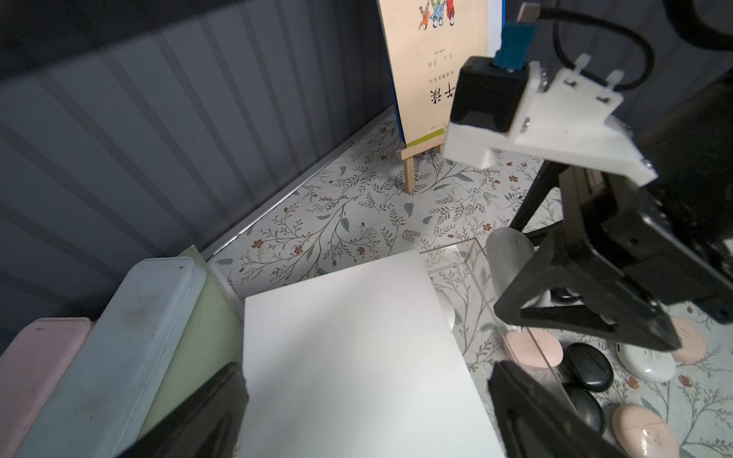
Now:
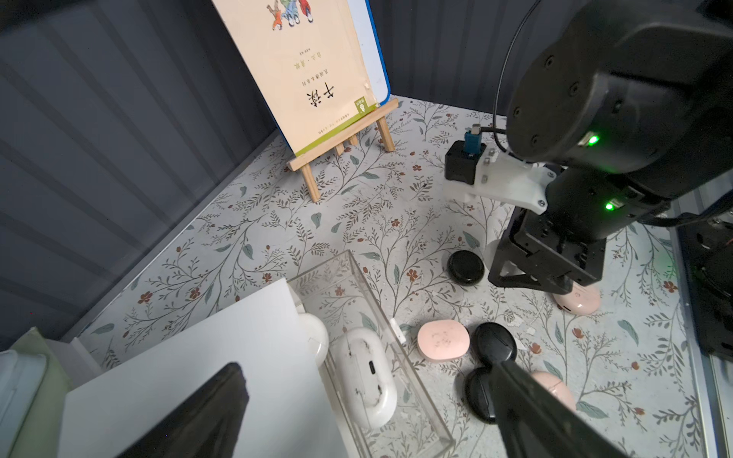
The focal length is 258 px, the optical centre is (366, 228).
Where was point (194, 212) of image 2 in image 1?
[298, 181]
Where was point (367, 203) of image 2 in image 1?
[459, 203]
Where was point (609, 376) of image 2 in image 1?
[719, 434]
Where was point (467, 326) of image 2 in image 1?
[560, 341]
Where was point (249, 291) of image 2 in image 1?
[346, 258]
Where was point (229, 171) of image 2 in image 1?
[329, 150]
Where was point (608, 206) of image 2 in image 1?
moved
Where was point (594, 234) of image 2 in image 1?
moved
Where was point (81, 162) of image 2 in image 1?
[236, 121]
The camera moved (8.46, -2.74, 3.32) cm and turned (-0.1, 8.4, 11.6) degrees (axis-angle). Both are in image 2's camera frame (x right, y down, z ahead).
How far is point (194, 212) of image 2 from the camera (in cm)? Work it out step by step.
In image 1: (298, 181)
Lens distortion: small
With the camera's turn undone = (298, 181) rotated by (0.1, -8.4, -11.6) degrees = (247, 197)
Parallax in x = 247 − 194 = 53 px
Pixels from centre = 247 − 366 = -119 px
Depth = (focal length × move right − pixels from centre × move ahead) / parallax = (258 × 8.46 − (-119) × 3.32) / 53 = (2182.68 − (-395.08)) / 53 = 2577.76 / 53 = 48.6 cm
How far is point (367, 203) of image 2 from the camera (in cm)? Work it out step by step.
In image 1: (459, 203)
Lens distortion: small
With the camera's turn undone = (459, 203) rotated by (0.1, -8.4, -11.6) degrees = (412, 190)
Parallax in x = 412 − 367 = 45 px
Pixels from centre = 412 − 366 = 46 px
Depth = (focal length × move right − pixels from centre × move ahead) / parallax = (258 × 8.46 − 46 × 3.32) / 45 = (2182.68 − 152.72) / 45 = 2029.96 / 45 = 45.1 cm
